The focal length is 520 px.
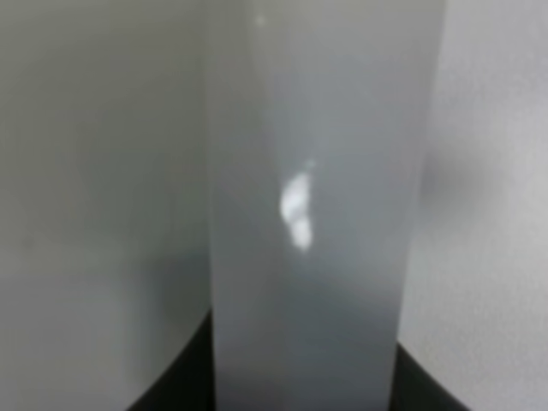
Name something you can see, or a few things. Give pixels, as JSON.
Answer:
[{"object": "white carton", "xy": [321, 206]}]

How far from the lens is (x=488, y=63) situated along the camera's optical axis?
0.127 meters

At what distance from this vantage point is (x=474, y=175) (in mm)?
135

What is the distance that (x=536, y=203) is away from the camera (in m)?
0.136

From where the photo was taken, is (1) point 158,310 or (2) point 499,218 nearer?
(2) point 499,218

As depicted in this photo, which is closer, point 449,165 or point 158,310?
point 449,165

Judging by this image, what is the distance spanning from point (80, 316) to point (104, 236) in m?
0.029

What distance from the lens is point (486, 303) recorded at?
0.479 ft

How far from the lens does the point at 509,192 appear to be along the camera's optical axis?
13.6cm

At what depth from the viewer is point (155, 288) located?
0.156m

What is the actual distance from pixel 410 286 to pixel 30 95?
0.382 ft

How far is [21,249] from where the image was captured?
0.157 metres

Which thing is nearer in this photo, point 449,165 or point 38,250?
point 449,165

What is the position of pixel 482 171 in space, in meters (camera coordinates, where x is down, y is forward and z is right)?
(-0.009, 0.135, 0.053)

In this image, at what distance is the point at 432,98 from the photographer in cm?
13.1

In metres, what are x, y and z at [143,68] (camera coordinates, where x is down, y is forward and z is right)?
(-0.036, 0.136, -0.034)

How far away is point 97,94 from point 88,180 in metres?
0.024

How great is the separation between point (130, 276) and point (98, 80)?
5.7 centimetres
